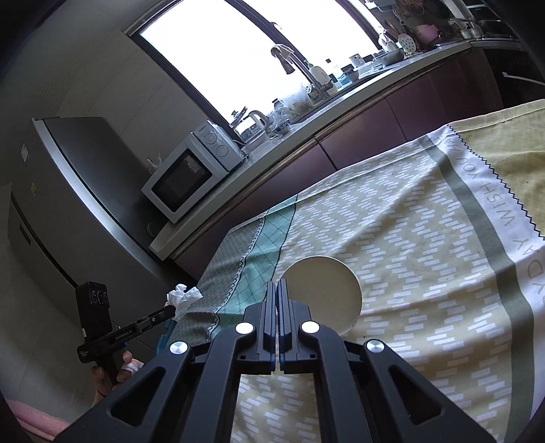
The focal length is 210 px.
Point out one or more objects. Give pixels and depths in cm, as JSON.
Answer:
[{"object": "tissue", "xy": [182, 298], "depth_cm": 27.8}]

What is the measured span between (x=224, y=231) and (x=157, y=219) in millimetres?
433

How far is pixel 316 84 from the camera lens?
0.95m

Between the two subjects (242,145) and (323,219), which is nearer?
(323,219)

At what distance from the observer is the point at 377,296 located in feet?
0.57

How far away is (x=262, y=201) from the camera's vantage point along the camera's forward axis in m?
0.73

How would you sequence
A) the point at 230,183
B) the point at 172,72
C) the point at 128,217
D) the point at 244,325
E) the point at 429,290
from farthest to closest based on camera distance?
1. the point at 172,72
2. the point at 128,217
3. the point at 230,183
4. the point at 429,290
5. the point at 244,325

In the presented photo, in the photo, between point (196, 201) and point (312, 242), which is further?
point (196, 201)

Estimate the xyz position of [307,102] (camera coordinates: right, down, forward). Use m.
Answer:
(0.185, -0.739, 0.986)

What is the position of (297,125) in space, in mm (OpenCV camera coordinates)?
(92, -442, 756)

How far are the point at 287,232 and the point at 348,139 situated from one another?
0.51 meters

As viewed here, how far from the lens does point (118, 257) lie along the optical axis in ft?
2.16

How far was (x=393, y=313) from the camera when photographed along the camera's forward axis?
0.15 metres

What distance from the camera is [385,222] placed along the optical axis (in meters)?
0.23

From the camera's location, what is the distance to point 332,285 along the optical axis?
151 mm

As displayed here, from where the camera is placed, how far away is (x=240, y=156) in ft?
2.84

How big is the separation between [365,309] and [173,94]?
138.0 centimetres

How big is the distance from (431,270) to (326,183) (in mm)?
279
